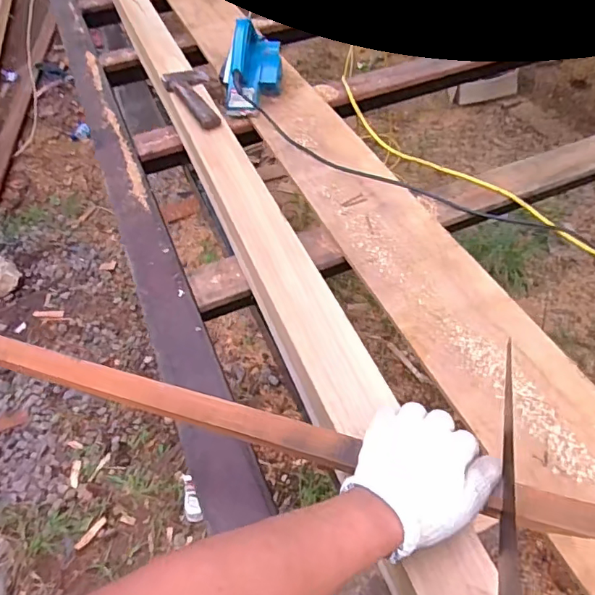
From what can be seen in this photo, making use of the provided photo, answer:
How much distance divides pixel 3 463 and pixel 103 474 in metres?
0.31

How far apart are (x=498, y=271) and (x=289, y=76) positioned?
1.06 metres

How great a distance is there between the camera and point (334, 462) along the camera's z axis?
0.51 meters

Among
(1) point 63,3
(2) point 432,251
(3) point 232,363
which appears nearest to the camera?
(2) point 432,251

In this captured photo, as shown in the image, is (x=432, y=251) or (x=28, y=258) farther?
(x=28, y=258)

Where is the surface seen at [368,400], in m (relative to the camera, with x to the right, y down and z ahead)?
(0.081, 0.119, 0.572)

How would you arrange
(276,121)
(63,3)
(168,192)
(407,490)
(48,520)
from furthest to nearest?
(168,192) > (63,3) > (48,520) > (276,121) > (407,490)

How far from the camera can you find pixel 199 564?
28.7cm

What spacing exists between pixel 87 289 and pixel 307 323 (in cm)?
165.7

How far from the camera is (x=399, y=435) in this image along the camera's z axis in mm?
486

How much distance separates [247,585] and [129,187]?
0.99 metres

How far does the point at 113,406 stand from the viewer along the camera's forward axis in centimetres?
161.2

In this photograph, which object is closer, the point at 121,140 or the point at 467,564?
the point at 467,564

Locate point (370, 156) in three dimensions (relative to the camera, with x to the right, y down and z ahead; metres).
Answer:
(0.158, -0.303, 1.069)

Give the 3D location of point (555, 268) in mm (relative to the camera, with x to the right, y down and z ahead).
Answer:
(1041, -118, 2003)

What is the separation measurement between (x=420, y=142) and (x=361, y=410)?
2428 mm

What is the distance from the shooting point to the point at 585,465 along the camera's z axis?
624 millimetres

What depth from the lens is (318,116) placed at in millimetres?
1239

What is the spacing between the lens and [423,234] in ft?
3.02

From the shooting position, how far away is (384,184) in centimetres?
102.9

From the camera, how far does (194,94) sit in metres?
1.07

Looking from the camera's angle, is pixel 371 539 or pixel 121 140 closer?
pixel 371 539

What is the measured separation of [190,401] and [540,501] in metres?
0.37
